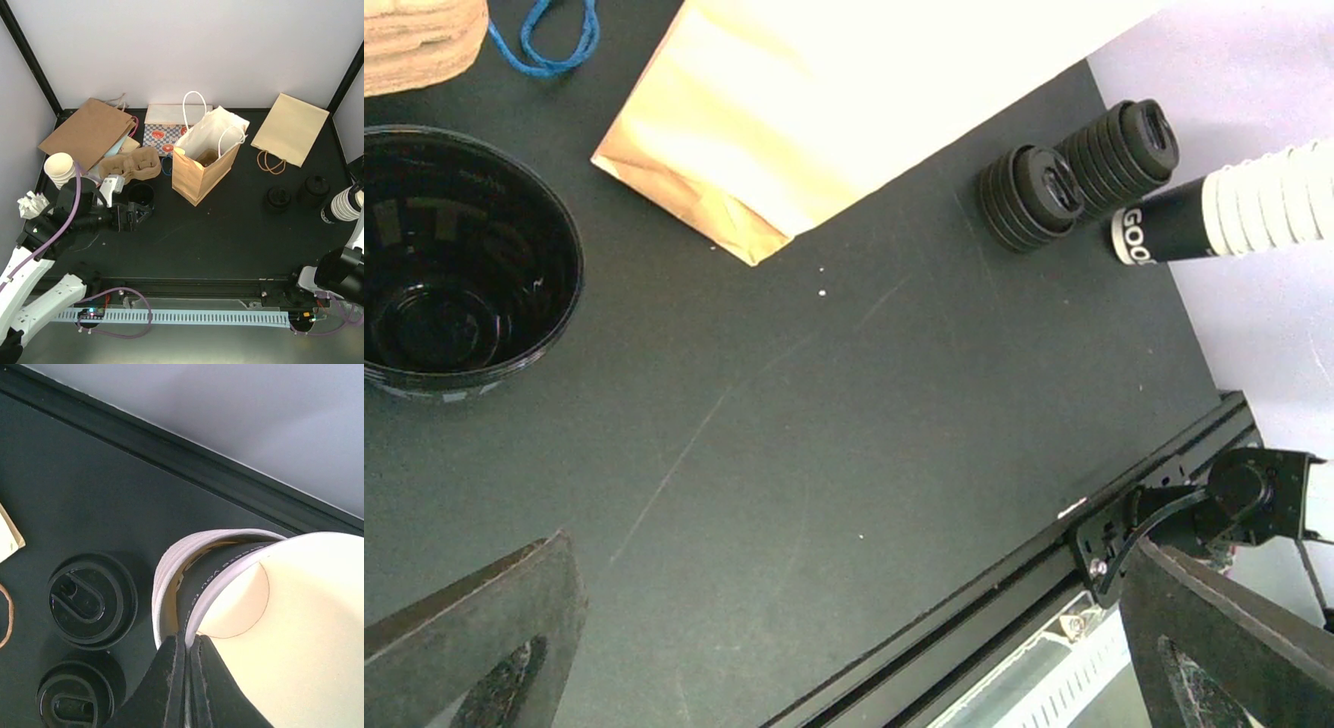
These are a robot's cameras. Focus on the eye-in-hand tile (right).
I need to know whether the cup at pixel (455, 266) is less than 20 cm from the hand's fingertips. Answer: no
